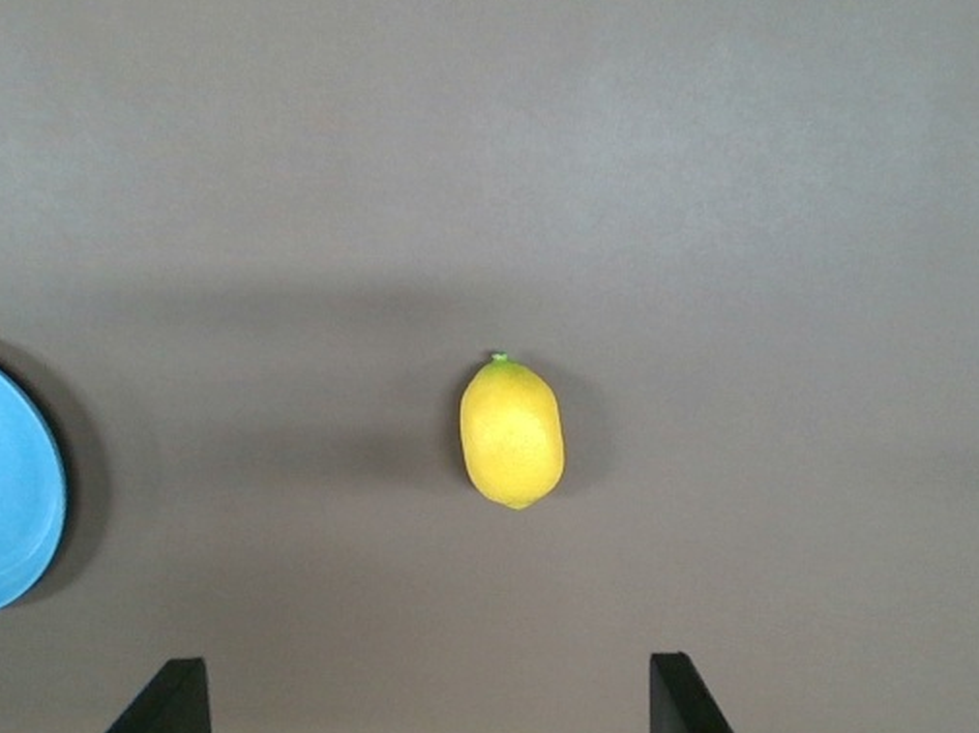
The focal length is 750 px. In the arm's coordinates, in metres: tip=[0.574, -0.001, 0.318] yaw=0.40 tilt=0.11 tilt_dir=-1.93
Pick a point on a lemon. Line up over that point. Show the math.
Lemon: pixel (507, 409)
Where the gripper would land: (492, 405)
Error right in the image ≈ 0.008 m
Error up in the image ≈ -0.001 m
Image right, in the arm's axes = (cos(yaw), sin(yaw)) = (cos(0.40), sin(0.40)) = (0.921, 0.389)
Image up, in the arm's axes = (-sin(yaw), cos(yaw)) = (-0.389, 0.921)
Move = error right × image right + error up × image up = 0.008 × (0.921, 0.389) + (-0.001) × (-0.389, 0.921) = (0.008, 0.002) m
Target = tip + move = (0.574, -0.001) + (0.008, 0.002) = (0.582, 0.001) m
Length of the move = √(0.008² + 0.002²) = 0.008 m
Lined up before moving (within 0.02 m)? 0.008 < 0.02, so yes
